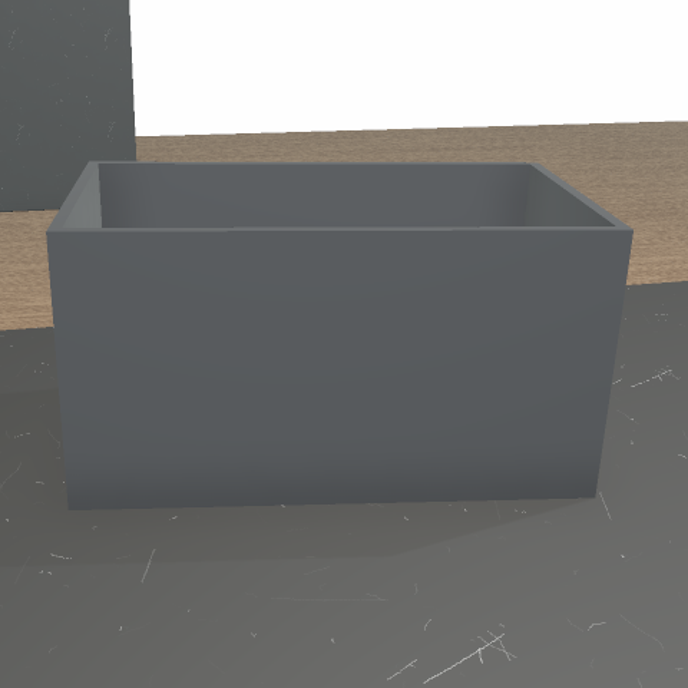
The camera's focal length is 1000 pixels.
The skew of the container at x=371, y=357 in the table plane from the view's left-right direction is 6 deg.
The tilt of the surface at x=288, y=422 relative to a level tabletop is 90 deg.
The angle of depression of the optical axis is 22 deg.
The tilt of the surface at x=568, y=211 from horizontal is 90 deg.
